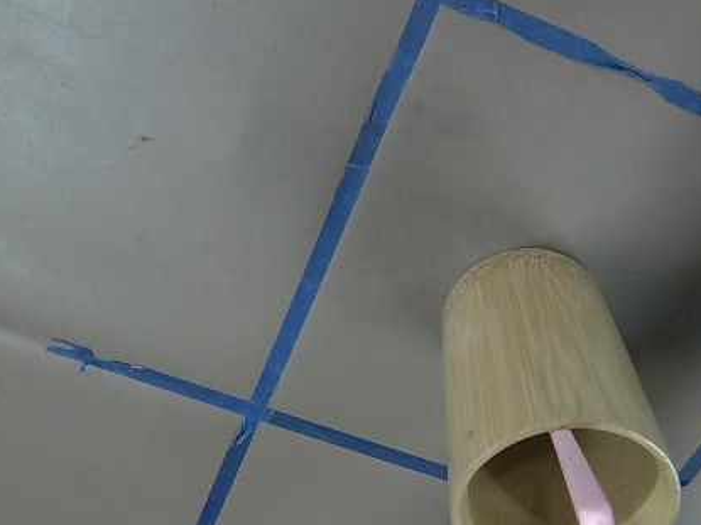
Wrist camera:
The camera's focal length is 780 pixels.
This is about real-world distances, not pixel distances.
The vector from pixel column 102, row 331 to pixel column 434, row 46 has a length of 22 centimetres.
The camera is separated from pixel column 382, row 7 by 32 centimetres.
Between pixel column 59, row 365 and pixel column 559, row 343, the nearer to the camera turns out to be pixel column 559, row 343.
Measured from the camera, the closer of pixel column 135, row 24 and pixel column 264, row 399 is pixel column 135, row 24.
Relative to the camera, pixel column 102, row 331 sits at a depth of 41 centimetres.
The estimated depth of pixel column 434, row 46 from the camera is 33 centimetres.
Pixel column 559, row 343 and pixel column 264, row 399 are 18 centimetres apart.
